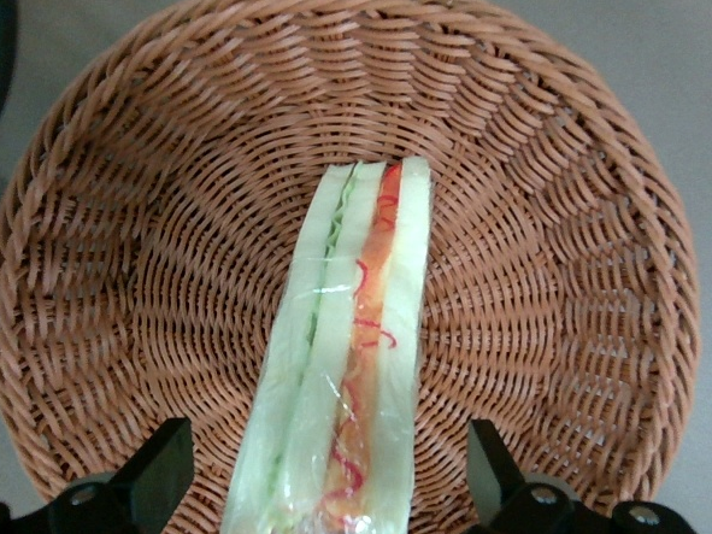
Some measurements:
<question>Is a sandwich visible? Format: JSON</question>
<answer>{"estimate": true}</answer>
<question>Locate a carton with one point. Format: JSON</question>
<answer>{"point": null}</answer>
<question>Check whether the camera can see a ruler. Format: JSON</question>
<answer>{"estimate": false}</answer>
